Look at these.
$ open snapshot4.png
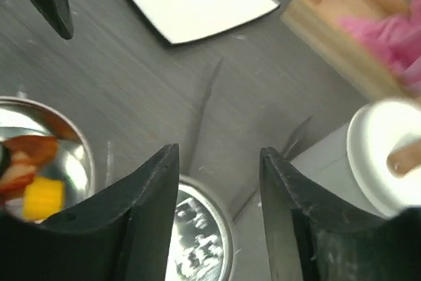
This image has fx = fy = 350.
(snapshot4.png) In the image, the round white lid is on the right.
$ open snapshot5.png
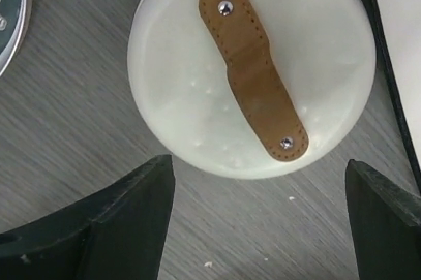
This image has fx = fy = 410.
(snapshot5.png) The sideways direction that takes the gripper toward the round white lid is right.
